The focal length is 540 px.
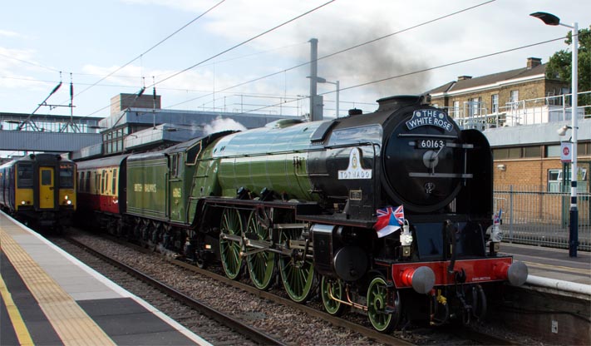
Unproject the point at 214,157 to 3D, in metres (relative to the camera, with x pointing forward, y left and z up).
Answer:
(11.91, 1.81, 0.34)

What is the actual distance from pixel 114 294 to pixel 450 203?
5304 mm

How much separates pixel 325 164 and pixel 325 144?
336 mm

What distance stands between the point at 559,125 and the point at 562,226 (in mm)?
4604

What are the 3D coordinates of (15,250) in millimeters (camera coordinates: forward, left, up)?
(13281, 6933, -1924)

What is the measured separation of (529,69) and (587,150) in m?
24.0

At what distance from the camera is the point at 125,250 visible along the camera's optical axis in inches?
650

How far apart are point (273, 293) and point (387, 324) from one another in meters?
3.64

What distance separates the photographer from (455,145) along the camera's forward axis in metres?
7.52

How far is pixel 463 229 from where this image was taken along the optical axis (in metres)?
7.34

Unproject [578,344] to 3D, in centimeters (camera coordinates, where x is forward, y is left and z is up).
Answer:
(684, -360, -219)

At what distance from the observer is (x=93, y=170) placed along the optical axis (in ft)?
75.8

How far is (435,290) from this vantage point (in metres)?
6.75

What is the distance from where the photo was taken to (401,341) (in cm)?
651

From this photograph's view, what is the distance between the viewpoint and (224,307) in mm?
8992

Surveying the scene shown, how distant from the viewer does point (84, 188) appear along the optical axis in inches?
982

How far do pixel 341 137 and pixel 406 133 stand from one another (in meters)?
1.03

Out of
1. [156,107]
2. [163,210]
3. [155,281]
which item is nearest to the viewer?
[155,281]

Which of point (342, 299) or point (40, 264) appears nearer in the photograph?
point (342, 299)

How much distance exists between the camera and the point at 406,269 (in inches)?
256

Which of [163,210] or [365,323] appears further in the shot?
[163,210]

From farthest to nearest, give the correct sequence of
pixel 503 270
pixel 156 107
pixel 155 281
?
pixel 156 107 > pixel 155 281 > pixel 503 270
